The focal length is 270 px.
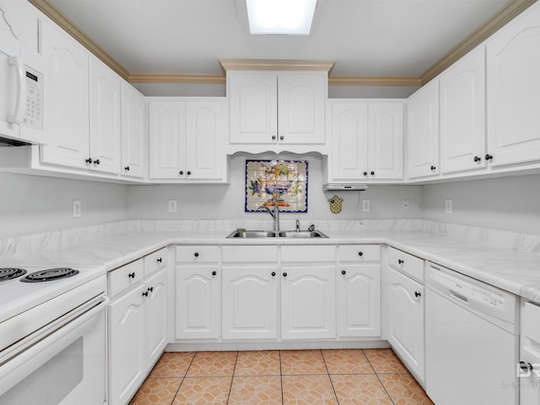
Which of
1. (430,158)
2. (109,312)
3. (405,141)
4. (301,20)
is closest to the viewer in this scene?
(109,312)

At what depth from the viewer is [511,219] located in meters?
1.69

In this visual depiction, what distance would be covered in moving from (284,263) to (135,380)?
1.19 m

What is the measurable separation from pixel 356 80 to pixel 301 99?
74cm

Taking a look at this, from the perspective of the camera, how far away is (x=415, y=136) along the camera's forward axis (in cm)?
222

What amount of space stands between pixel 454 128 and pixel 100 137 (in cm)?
228

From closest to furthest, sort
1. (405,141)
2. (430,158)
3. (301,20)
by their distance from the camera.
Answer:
1. (301,20)
2. (430,158)
3. (405,141)

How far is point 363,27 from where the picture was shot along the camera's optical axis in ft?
6.16

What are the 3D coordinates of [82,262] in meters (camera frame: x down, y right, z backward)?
(0.30, -0.93, -1.37)

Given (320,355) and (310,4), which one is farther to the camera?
(320,355)

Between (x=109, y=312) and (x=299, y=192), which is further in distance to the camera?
(x=299, y=192)

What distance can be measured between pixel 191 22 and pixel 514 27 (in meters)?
1.86

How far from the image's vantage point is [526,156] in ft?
4.08

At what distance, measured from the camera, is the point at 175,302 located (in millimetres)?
2120

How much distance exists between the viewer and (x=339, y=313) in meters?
2.13

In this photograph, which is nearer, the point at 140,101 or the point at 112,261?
the point at 112,261

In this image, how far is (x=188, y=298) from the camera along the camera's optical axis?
212 cm

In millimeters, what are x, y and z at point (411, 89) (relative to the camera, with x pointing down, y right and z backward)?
(-1144, 1436, -2701)

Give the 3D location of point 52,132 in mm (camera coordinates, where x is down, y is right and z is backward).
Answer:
(-339, -1049, -1330)

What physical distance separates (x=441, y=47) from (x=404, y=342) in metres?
2.27

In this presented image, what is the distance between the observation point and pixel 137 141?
7.33 feet

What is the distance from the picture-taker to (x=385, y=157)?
7.85 ft

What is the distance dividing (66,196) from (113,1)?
1.29 meters
